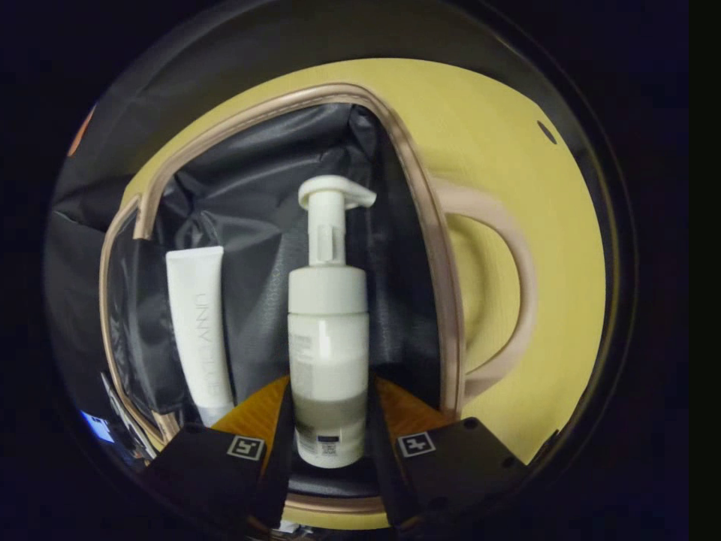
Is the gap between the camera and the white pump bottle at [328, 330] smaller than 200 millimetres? Yes
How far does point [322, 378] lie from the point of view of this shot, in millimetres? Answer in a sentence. From the lens, point [322, 378] is about 96 millimetres away.
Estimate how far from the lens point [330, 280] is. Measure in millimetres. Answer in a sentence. The distance from the camera to point [330, 280] is 103 millimetres.
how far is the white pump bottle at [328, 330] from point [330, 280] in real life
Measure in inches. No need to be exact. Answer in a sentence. The Euclidean distance from point [330, 280] to the white pump bottle at [328, 330] measures 1 inch.
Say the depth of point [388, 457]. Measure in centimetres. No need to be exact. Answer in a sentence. Looking through the camera, point [388, 457] is about 6 centimetres away.
